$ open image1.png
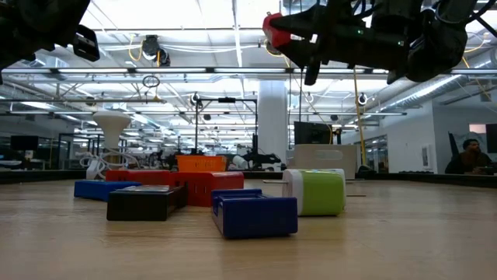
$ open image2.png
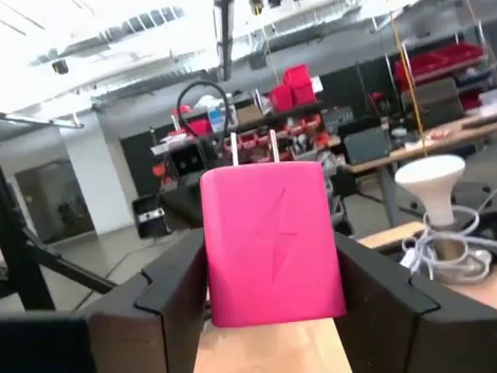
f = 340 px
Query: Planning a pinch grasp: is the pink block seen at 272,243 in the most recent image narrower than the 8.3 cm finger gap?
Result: Yes.
